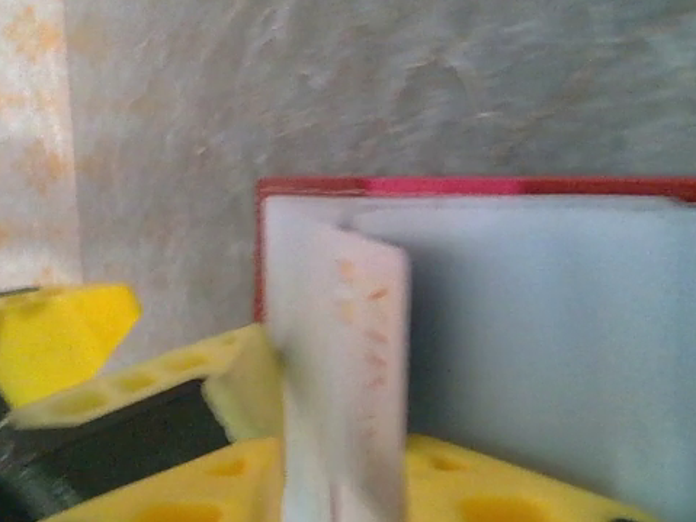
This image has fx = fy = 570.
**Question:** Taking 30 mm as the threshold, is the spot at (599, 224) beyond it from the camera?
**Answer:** yep

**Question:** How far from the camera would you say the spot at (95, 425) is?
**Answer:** About 10.1 cm.

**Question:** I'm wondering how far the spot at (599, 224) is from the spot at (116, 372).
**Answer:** Close to 10.2 cm.

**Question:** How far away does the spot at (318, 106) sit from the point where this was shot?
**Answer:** It's roughly 13.8 cm from the lens.

